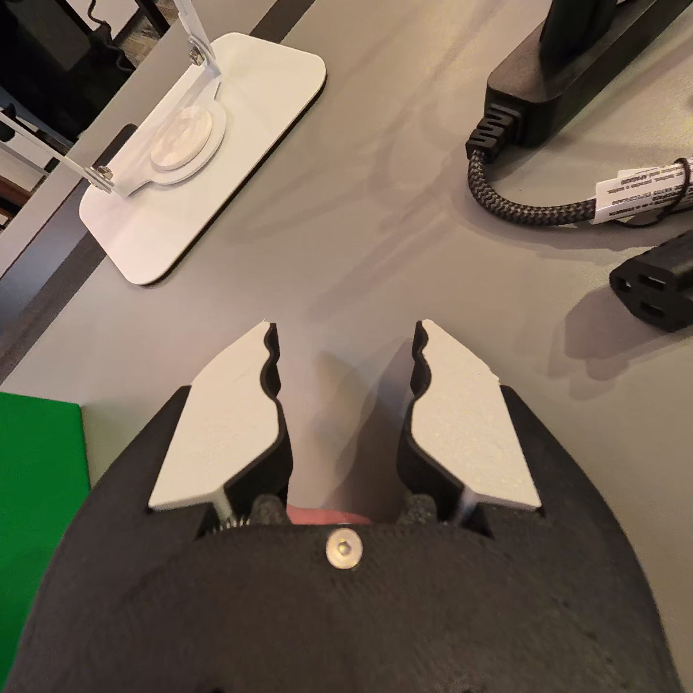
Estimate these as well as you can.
(1) Find the depth of the surface at [356, 367].
Solution: 15.4 centimetres
(2) Guess how far the surface at [175, 375] is from the lens.
Solution: 19.2 centimetres
(3) How far does the surface at [598, 217] lie from the point of view of this shot?
Solution: 12.5 centimetres
(4) Of the surface at [513, 109] and the surface at [639, 526], which is a longer way from the camera?
Solution: the surface at [513, 109]
(5) Depth reading at the surface at [385, 494]?
Solution: 13.4 centimetres
(6) Please tell me the depth of the surface at [162, 300] as seen from the camera.
Solution: 21.4 centimetres
